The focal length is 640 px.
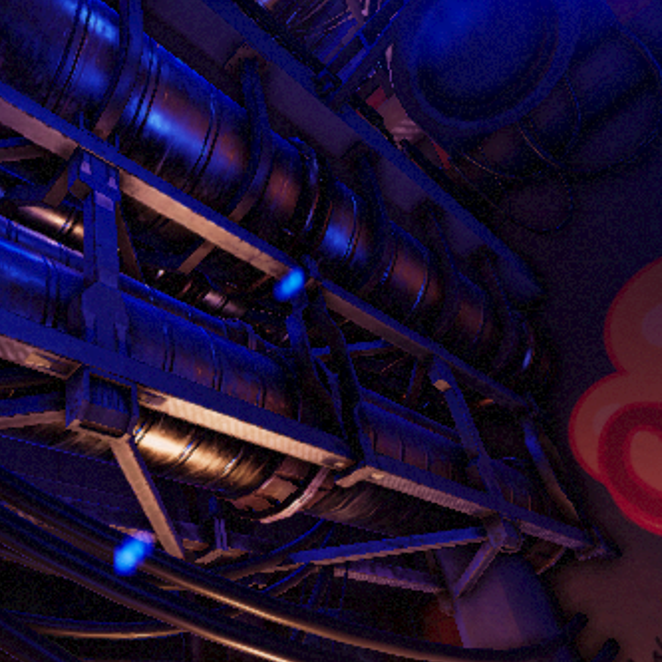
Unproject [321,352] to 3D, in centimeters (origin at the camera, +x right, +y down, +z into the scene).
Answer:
(-19, 31, 830)

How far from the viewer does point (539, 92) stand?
10.6 metres

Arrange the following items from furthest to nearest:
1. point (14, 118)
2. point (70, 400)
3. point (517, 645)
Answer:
point (517, 645)
point (14, 118)
point (70, 400)

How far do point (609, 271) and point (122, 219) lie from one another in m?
8.27

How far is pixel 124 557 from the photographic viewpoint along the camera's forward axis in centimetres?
400

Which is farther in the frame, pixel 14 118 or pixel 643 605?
pixel 643 605

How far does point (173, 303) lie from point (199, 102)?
1896 millimetres

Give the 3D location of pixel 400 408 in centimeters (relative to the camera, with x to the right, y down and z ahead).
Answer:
(90, 113, 915)

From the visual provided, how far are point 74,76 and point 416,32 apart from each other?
19.9 feet

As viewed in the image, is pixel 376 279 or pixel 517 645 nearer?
pixel 376 279

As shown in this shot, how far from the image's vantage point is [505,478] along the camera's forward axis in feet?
28.0

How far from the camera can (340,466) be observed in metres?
5.36

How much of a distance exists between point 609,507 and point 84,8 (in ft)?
30.0

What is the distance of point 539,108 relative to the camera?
12.9m

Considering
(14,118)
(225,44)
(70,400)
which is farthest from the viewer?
(225,44)

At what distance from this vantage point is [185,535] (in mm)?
5938

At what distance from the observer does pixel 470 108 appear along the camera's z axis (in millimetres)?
10805

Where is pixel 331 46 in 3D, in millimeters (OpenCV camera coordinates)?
(-438, -15175, 36885)

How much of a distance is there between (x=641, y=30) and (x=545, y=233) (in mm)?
3613

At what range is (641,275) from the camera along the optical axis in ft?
35.8

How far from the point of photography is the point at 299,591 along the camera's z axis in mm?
10849

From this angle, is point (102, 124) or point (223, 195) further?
point (223, 195)

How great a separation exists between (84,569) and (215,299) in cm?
540
